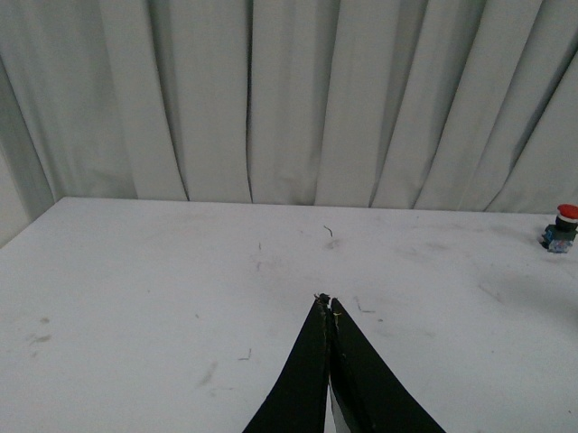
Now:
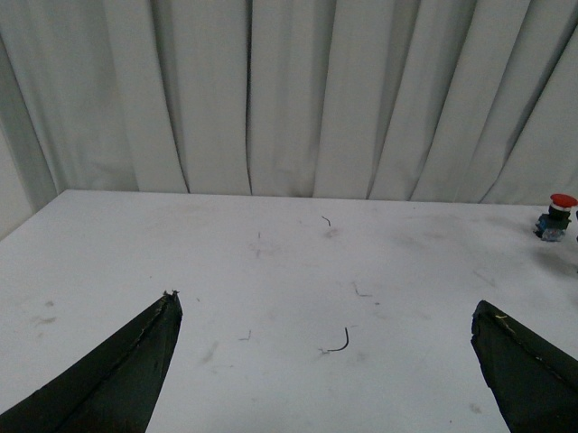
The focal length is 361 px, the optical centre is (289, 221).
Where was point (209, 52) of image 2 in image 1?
[209, 60]
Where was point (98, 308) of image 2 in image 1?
[95, 324]
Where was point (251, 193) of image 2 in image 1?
[252, 201]
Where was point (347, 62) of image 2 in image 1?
[350, 70]
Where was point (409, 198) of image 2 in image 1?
[413, 207]
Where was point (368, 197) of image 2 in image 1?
[370, 205]
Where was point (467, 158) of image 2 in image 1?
[472, 166]
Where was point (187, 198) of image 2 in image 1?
[186, 207]
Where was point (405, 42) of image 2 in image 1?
[410, 50]
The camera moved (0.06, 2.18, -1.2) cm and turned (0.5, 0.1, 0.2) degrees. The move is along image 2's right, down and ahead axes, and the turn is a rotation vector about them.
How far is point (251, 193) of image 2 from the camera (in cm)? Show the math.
In image 1: (252, 201)
Lens distortion: small
Without the rotation = (252, 201) rotated by (-0.5, -0.1, -0.2) degrees = (251, 204)
Parallax in y = 204 − 193 = 11 px
Pixels from centre = 204 − 221 = -17 px
Depth = (focal length × move down − pixels from centre × move ahead) ÷ parallax = (361 × 2.18 − (-17) × (-1.2)) ÷ 11 = (786.98 − 20.4) ÷ 11 = 766.58 ÷ 11 = 69.7 cm
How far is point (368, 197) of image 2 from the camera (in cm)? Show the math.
In image 1: (370, 205)
Lens distortion: small
Without the rotation = (370, 205) rotated by (-0.5, -0.1, -0.2) degrees = (369, 208)
Parallax in y = 208 − 197 = 11 px
Pixels from centre = 208 − 221 = -13 px
Depth = (focal length × move down − pixels from centre × move ahead) ÷ parallax = (361 × 2.18 − (-13) × (-1.2)) ÷ 11 = (786.98 − 15.6) ÷ 11 = 771.38 ÷ 11 = 70.1 cm
